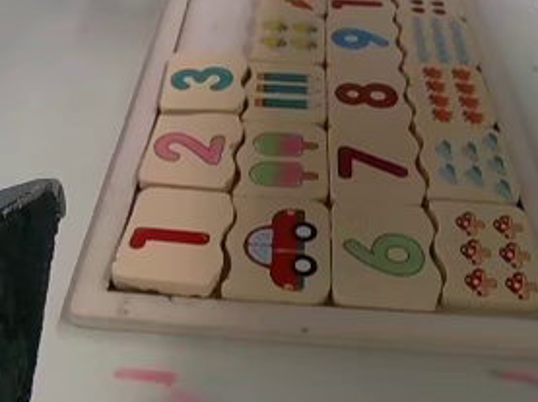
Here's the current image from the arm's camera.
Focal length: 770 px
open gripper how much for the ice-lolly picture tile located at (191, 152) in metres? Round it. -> roughly 0.03 metres
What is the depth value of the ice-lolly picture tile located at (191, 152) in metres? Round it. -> roughly 0.24 metres
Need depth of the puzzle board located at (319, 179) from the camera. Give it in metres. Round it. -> roughly 0.23 metres
